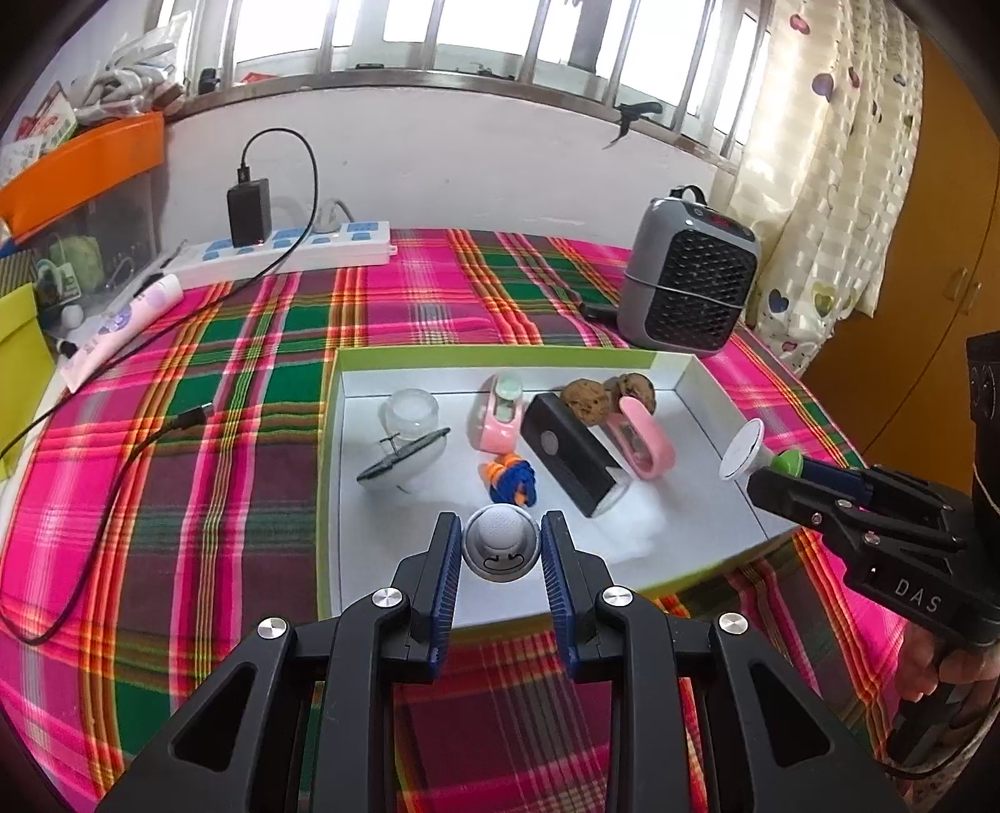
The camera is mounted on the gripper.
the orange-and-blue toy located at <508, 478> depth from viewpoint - 17 centimeters
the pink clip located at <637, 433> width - 3 centimeters
